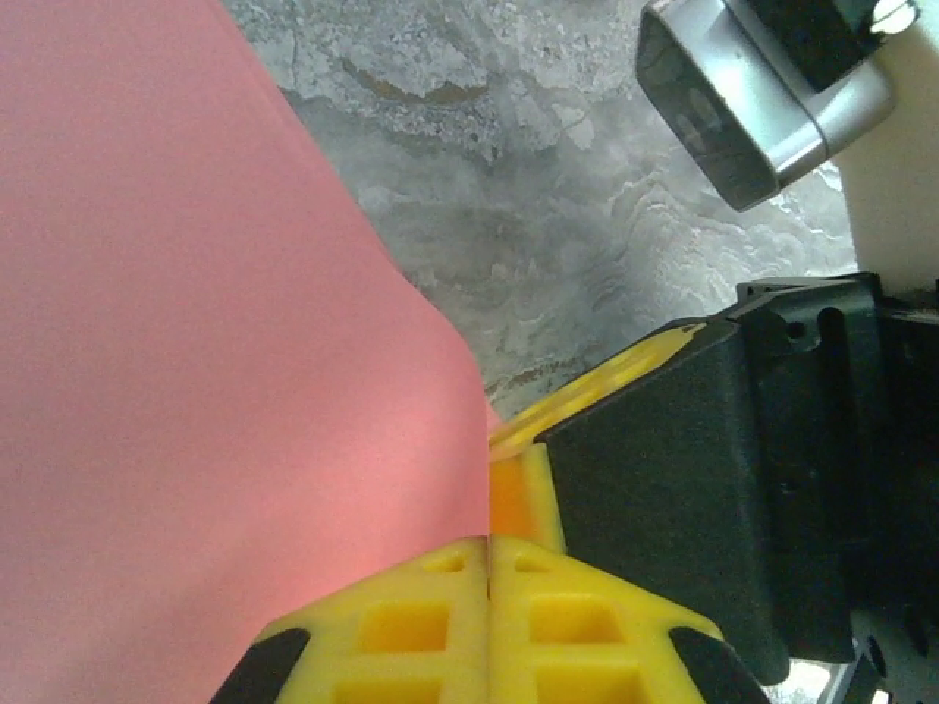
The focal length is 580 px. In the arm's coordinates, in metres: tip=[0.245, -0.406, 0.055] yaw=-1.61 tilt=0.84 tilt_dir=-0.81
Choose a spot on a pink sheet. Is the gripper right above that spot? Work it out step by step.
Pink sheet: at (242, 417)
Going straight down, the gripper lands at: (384, 536)
Offset right in the picture ≈ -0.029 m
Offset up in the picture ≈ 0.025 m
Picture right, in the arm's axes = (cos(yaw), sin(yaw)) = (cos(-1.61), sin(-1.61)) = (-0.039, -0.999)
Picture up, in the arm's axes = (-sin(yaw), cos(yaw)) = (0.999, -0.039)
Move = offset right · picture right + offset up · picture up = -0.029 · (-0.039, -0.999) + 0.025 · (0.999, -0.039) = (0.026, 0.028) m
New position = tip + move = (0.245, -0.406) + (0.026, 0.028) = (0.271, -0.378) m
Distance to move = √(0.026² + 0.028²) = 0.038 m
Lined up (within 0.02 m)? 0.038 ≥ 0.02, so no
